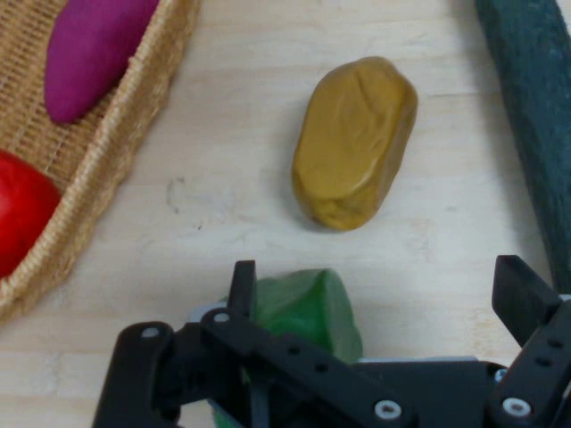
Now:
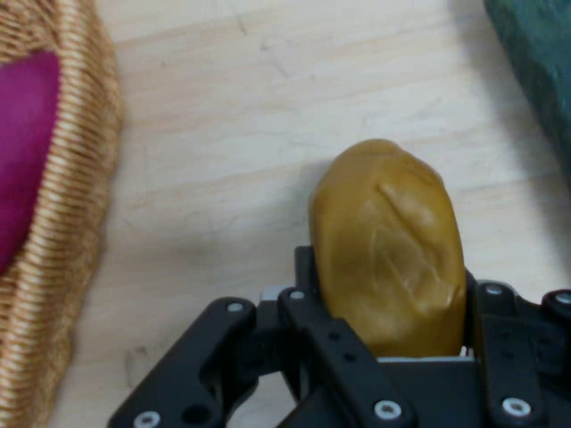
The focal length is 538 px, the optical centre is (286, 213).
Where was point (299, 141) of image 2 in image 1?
[321, 49]
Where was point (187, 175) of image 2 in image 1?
[237, 63]
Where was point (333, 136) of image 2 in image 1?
[346, 49]
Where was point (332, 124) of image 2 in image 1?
[347, 41]
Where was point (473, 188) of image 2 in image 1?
[439, 95]
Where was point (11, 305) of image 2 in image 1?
[92, 134]
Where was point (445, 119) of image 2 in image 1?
[427, 47]
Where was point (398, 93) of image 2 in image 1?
[397, 26]
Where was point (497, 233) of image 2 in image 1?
[450, 127]
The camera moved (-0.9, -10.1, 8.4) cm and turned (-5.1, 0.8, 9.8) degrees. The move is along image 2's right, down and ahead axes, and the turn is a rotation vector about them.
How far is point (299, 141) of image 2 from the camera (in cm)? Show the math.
In image 1: (321, 49)
Lens distortion: small
With the camera's turn undone = (321, 49) rotated by (5.1, -0.8, -9.8) degrees = (281, -8)
Parallax in y = -8 - 141 = -149 px
Pixels from centre = -8 - 213 = -221 px
Depth = (focal length * move down - pixels from centre * move ahead) / parallax = (538 * (-10.1) - (-221) * 8.4) / (-149) = (-5433.8 - (-1856.4)) / (-149) = -3577.4 / (-149) = 24.0 cm
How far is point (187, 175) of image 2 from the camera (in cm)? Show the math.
In image 1: (237, 63)
Lens distortion: small
With the camera's turn undone = (237, 63) rotated by (5.1, -0.8, -9.8) degrees = (198, 22)
Parallax in y = 22 - 175 = -153 px
Pixels from centre = 22 - 213 = -191 px
Depth = (focal length * move down - pixels from centre * move ahead) / parallax = (538 * (-10.1) - (-191) * 8.4) / (-153) = (-5433.8 - (-1604.4)) / (-153) = -3829.4 / (-153) = 25.0 cm
